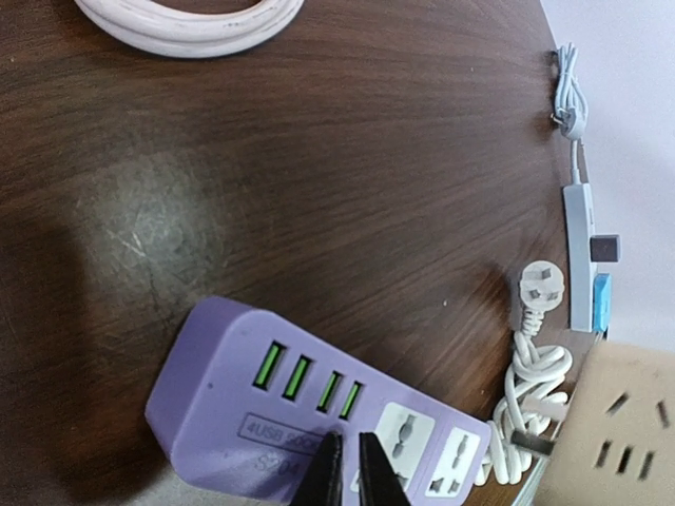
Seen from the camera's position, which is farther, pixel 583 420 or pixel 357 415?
pixel 357 415

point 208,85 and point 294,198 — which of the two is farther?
point 294,198

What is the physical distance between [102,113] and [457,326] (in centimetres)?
19.1

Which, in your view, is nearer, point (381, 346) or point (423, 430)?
point (423, 430)

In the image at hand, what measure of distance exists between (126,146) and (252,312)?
0.06 meters

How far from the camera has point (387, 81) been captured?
15.5 centimetres

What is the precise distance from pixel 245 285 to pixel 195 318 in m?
0.02

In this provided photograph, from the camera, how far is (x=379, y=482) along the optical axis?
6.7 cm

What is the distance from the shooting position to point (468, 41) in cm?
21.3

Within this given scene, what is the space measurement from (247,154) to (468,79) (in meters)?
0.17

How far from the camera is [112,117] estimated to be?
0.08 m

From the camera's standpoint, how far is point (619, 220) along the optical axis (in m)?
0.47

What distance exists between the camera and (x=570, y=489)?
6.6 centimetres

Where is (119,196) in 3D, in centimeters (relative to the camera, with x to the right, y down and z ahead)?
(-6.4, -1.9, 8.5)

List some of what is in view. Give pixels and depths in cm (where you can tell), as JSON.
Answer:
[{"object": "purple power strip", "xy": [317, 405], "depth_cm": 9.3}, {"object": "cube", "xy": [628, 423], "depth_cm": 6.6}, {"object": "metal prong", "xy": [529, 448]}, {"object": "brown table", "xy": [317, 179], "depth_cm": 13.0}]

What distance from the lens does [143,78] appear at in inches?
3.40

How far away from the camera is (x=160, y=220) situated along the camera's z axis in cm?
9.3

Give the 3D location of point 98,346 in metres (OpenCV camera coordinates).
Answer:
(-0.069, 0.023, 0.081)
